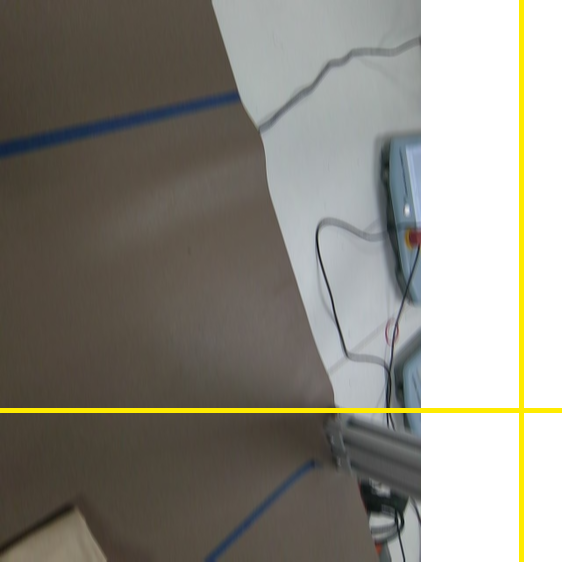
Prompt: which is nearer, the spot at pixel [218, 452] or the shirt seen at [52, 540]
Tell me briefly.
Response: That would be the shirt seen at [52, 540].

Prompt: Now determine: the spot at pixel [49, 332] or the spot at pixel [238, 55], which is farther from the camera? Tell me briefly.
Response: The spot at pixel [238, 55], by depth.

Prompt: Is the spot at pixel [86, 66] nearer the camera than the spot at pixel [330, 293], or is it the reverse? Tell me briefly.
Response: That would be the spot at pixel [86, 66].

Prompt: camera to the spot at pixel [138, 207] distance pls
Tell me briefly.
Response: It's 343 mm away.

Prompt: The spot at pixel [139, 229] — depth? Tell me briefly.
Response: Roughly 344 mm.

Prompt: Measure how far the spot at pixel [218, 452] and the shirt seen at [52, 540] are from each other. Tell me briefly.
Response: Around 156 mm.

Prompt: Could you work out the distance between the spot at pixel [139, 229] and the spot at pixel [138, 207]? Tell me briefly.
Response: Close to 18 mm.

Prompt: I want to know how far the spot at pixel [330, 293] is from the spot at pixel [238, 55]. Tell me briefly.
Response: 369 mm

